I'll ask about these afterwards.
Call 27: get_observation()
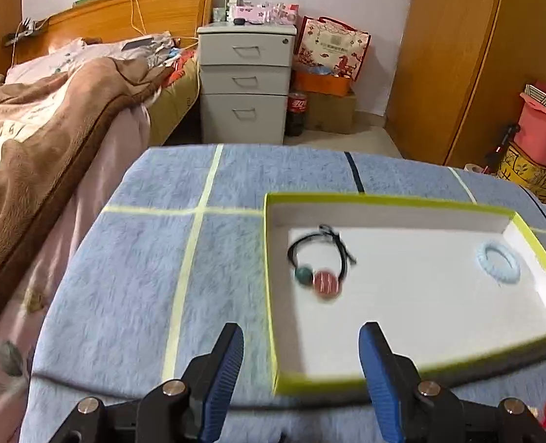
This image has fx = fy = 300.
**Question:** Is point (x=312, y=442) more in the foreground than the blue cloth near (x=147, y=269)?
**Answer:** yes

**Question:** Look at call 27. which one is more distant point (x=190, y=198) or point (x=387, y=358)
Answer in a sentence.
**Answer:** Of point (x=190, y=198) and point (x=387, y=358), the one with the larger depth is point (x=190, y=198).

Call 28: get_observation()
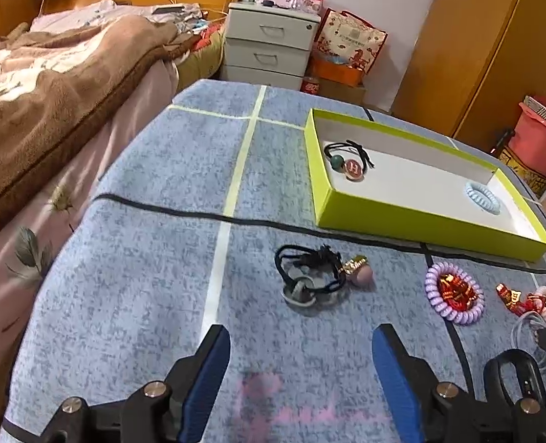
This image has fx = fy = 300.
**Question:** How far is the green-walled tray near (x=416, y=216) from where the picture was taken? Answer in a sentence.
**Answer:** The green-walled tray near (x=416, y=216) appears at a camera distance of 20.0 centimeters.

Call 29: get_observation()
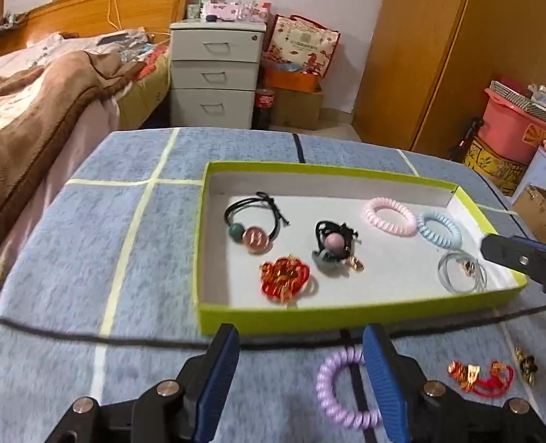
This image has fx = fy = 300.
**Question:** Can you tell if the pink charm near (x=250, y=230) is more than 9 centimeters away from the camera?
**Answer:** yes

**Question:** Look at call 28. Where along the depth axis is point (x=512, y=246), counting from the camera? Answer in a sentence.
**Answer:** The distance between the camera and point (x=512, y=246) comes out to 22.1 centimeters.

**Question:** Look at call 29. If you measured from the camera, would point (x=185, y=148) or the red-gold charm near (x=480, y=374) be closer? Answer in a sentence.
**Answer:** In the comparison between point (x=185, y=148) and the red-gold charm near (x=480, y=374), the closer to the camera is the red-gold charm near (x=480, y=374).

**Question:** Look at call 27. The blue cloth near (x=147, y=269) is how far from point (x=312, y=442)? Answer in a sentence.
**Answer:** From point (x=312, y=442) to the blue cloth near (x=147, y=269) it is 16.4 centimeters.

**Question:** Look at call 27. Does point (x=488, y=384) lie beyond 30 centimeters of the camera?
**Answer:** no

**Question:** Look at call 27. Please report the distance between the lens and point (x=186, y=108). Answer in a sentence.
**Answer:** Along the camera's viewing axis, point (x=186, y=108) is 110.1 centimeters out.

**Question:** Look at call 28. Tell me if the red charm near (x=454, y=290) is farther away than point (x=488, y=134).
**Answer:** no

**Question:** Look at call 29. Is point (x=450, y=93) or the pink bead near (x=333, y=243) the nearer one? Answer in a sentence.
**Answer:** Checking point (x=450, y=93) against the pink bead near (x=333, y=243), the one with less depth is the pink bead near (x=333, y=243).

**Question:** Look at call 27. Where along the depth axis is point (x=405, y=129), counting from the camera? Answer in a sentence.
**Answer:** The range from the camera to point (x=405, y=129) is 136.7 centimeters.

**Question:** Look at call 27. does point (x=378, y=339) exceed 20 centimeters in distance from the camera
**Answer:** no

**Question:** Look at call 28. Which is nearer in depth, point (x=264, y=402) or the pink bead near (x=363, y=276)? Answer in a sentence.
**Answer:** In the depth comparison of point (x=264, y=402) and the pink bead near (x=363, y=276), the closer one is point (x=264, y=402).

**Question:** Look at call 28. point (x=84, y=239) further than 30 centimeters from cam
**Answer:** no

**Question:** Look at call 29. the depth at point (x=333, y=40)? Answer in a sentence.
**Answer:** In camera coordinates, point (x=333, y=40) has a depth of 133.7 centimeters.

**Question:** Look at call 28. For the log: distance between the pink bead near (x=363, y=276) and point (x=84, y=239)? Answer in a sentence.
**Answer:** The estimated distance from point (x=84, y=239) to the pink bead near (x=363, y=276) is 17.7 centimeters.

